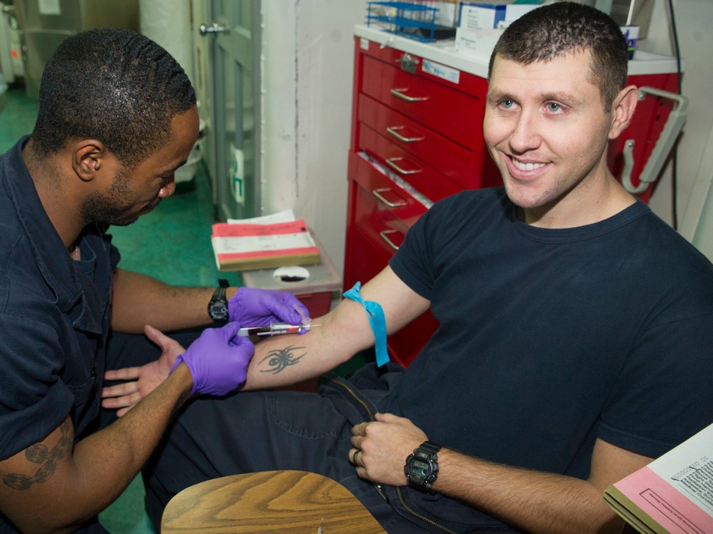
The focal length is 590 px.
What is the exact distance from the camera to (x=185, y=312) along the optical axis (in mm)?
1543

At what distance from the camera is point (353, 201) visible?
7.39 feet

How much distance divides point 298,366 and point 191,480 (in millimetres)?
324

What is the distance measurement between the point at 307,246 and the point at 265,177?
45 centimetres

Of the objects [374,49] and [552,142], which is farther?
[374,49]

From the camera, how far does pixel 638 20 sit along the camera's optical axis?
5.14 feet

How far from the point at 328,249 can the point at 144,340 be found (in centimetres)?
119

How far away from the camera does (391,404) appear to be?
49.1 inches

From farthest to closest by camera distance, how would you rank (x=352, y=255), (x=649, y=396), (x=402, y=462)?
(x=352, y=255), (x=402, y=462), (x=649, y=396)

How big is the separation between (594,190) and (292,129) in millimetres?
1456

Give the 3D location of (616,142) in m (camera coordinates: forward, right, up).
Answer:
(1.49, 0.65, 0.31)

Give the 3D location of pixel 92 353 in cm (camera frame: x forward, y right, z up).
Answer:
(119, -53, -17)

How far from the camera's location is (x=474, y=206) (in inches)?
47.7

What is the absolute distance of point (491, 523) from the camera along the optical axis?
105 centimetres

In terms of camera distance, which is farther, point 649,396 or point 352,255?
point 352,255

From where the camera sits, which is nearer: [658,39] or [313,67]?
[658,39]

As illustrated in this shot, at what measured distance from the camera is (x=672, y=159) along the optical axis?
5.14 ft

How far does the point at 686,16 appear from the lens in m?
1.48

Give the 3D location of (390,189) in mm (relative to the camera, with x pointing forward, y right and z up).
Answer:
(1906, 110, 248)

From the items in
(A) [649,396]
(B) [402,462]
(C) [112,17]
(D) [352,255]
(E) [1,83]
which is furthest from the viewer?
(C) [112,17]

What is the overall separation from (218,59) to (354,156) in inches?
44.9

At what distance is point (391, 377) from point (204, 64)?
2812 millimetres

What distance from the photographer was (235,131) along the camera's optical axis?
262cm
